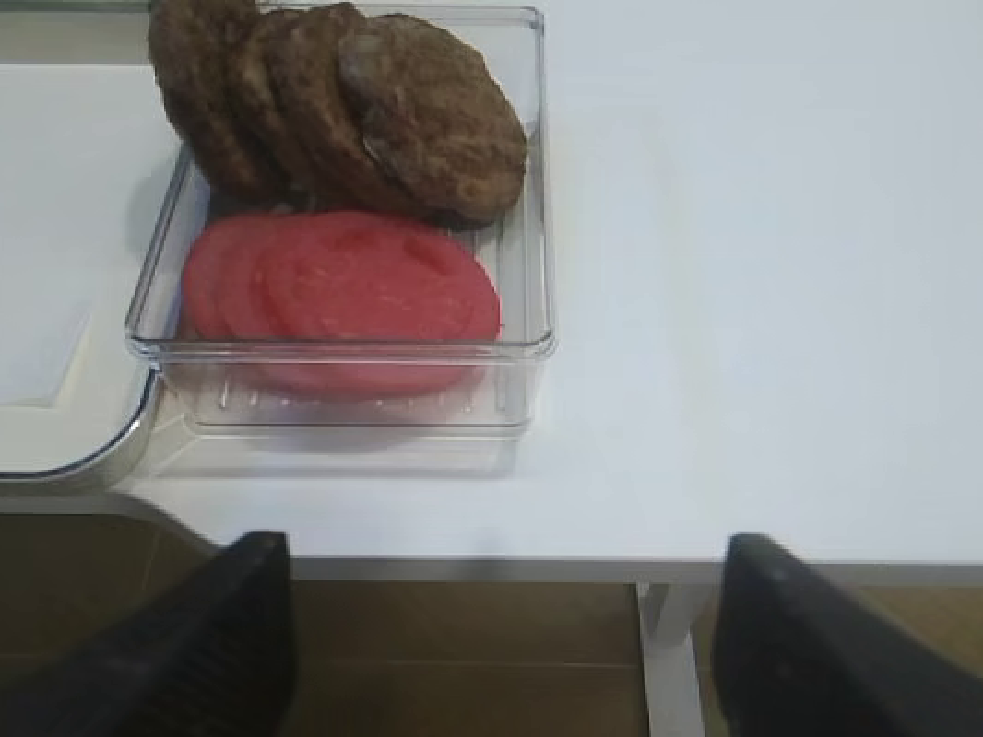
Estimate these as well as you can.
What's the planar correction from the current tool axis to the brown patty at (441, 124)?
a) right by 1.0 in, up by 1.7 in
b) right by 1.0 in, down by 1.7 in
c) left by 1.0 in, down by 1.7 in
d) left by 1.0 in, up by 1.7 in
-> d
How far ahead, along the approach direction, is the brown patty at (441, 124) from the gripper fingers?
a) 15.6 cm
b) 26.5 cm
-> b
